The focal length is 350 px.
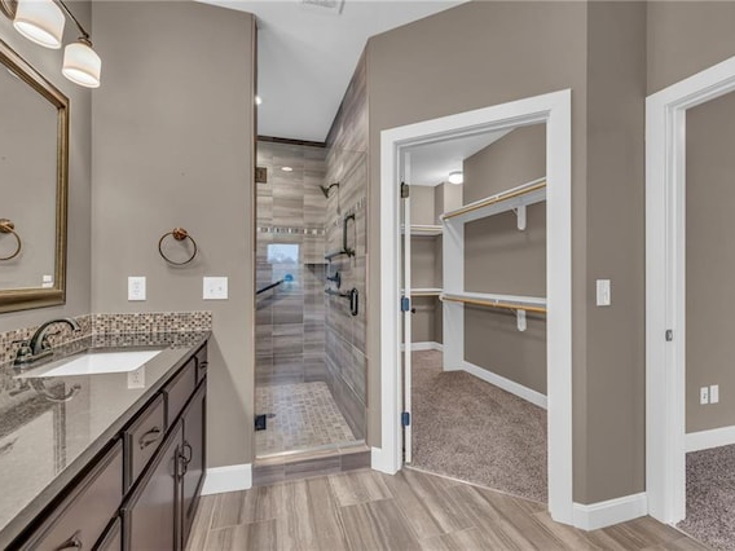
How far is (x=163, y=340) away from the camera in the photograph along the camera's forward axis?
1721 mm

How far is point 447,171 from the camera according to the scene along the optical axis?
491 centimetres

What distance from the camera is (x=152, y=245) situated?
1.94 meters

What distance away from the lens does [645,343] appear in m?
1.87

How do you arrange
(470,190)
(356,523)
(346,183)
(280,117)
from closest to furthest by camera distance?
1. (356,523)
2. (346,183)
3. (280,117)
4. (470,190)

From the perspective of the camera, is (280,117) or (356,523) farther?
(280,117)

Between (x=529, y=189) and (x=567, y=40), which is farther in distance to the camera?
(x=529, y=189)

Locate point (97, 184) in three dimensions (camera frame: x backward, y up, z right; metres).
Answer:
(-1.86, 0.50, -1.47)

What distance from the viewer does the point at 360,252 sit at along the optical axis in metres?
2.52

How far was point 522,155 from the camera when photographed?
137 inches

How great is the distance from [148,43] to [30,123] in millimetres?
879

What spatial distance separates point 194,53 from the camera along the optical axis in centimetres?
203

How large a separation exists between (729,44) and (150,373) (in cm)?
266

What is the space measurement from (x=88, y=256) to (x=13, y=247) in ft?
1.70

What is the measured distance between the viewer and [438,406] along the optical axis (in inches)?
129

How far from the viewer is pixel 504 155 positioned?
374 centimetres

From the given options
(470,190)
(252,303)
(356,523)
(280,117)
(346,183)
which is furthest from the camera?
(470,190)

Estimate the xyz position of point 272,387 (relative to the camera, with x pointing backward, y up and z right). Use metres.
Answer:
(-2.87, -0.92, -0.78)

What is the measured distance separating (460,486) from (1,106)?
2809 mm

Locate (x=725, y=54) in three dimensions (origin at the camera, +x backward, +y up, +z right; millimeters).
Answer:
(-1570, 950, 1538)

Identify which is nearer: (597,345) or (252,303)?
(597,345)

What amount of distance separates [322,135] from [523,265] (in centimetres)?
252

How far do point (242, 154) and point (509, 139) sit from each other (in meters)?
2.78
